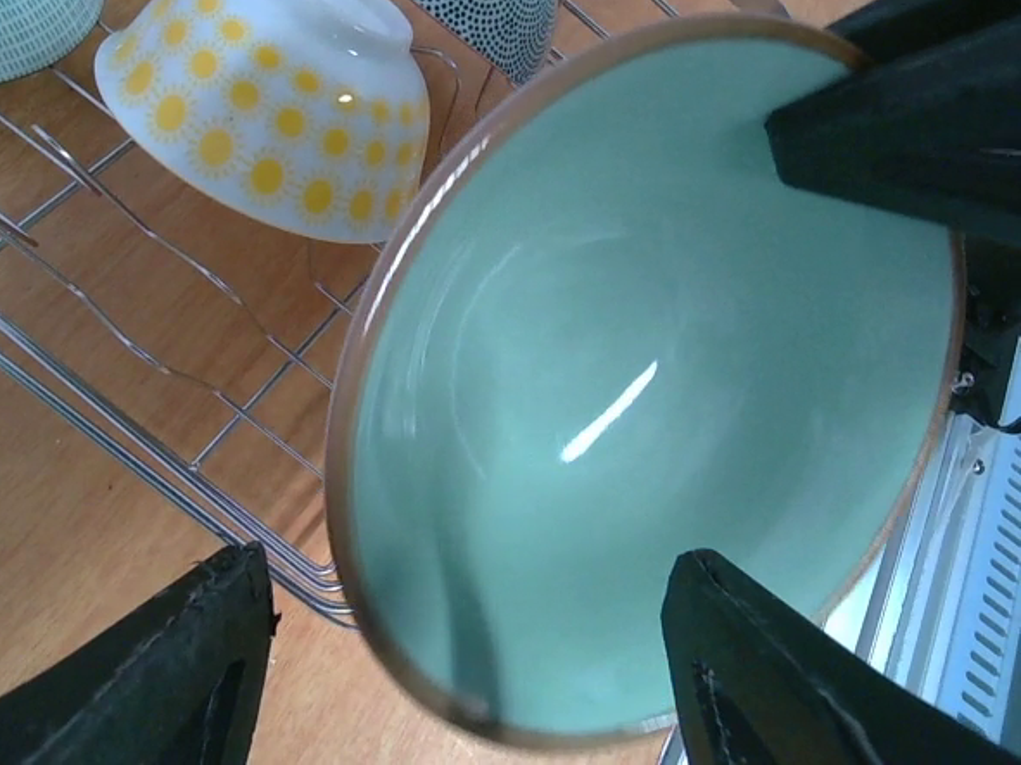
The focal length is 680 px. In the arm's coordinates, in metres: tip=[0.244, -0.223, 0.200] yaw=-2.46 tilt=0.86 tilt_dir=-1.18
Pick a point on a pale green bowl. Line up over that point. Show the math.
Pale green bowl: pixel (631, 351)
Where the gripper would land: (438, 586)
Error right in the picture ≈ 0.044 m
Error up in the picture ≈ 0.048 m
Picture right, in the arm's axes = (cos(yaw), sin(yaw)) = (cos(-2.46), sin(-2.46)) = (-0.777, -0.630)
Picture up, in the arm's axes = (-sin(yaw), cos(yaw)) = (0.630, -0.777)
Move = error right × picture right + error up × picture up = 0.044 × (-0.777, -0.630) + 0.048 × (0.630, -0.777) = (-0.004, -0.065) m
New position = tip + move = (0.244, -0.223) + (-0.004, -0.065) = (0.240, -0.288) m
Distance to move = √((-0.004)² + (-0.065)²) = 0.065 m
Lined up to begin with (within 0.02 m)? 0.065 ≥ 0.02, so no
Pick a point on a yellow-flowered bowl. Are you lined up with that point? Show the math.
Yellow-flowered bowl: pixel (266, 78)
Where the gripper would land: (438, 586)
Error right in the picture ≈ -0.040 m
Error up in the picture ≈ 0.137 m
Picture right, in the arm's axes = (cos(yaw), sin(yaw)) = (cos(-2.46), sin(-2.46)) = (-0.777, -0.630)
Picture up, in the arm's axes = (-sin(yaw), cos(yaw)) = (0.630, -0.777)
Move = error right × picture right + error up × picture up = -0.040 × (-0.777, -0.630) + 0.137 × (0.630, -0.777) = (0.117, -0.081) m
New position = tip + move = (0.244, -0.223) + (0.117, -0.081) = (0.361, -0.304) m
Distance to move = √(0.117² + (-0.081)²) = 0.142 m
Lined up (within 0.02 m)? 0.142 ≥ 0.02, so no
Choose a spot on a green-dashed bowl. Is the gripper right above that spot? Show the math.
Green-dashed bowl: pixel (6, 6)
Where the gripper would land: (438, 586)
Error right in the picture ≈ -0.137 m
Error up in the picture ≈ 0.200 m
Picture right, in the arm's axes = (cos(yaw), sin(yaw)) = (cos(-2.46), sin(-2.46)) = (-0.777, -0.630)
Picture up, in the arm's axes = (-sin(yaw), cos(yaw)) = (0.630, -0.777)
Move = error right × picture right + error up × picture up = -0.137 × (-0.777, -0.630) + 0.200 × (0.630, -0.777) = (0.232, -0.069) m
New position = tip + move = (0.244, -0.223) + (0.232, -0.069) = (0.476, -0.292) m
Distance to move = √(0.232² + (-0.069)²) = 0.242 m
Lined up (within 0.02 m)? 0.242 ≥ 0.02, so no
